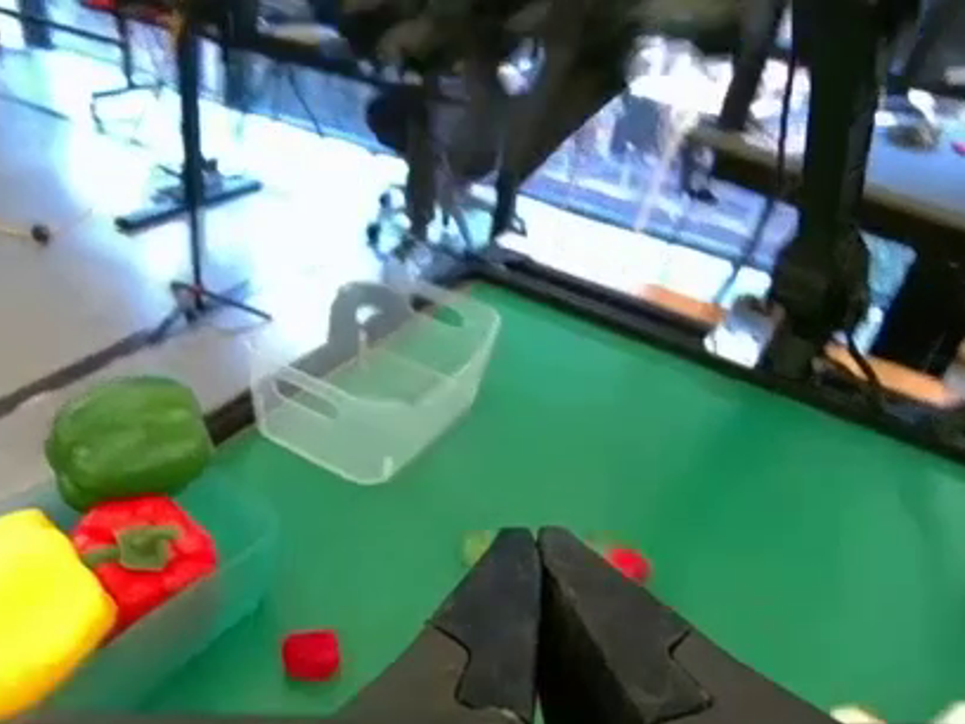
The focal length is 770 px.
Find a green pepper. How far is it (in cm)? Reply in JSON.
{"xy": [131, 441], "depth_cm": 41.6}
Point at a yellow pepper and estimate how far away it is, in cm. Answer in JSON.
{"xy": [3, 611], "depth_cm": 30.2}
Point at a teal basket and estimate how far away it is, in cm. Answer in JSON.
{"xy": [173, 635], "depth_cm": 40.2}
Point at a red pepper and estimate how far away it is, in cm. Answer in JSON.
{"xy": [145, 547], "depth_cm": 39.6}
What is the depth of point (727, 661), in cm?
6.5
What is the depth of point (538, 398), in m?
0.71
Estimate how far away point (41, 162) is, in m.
3.25
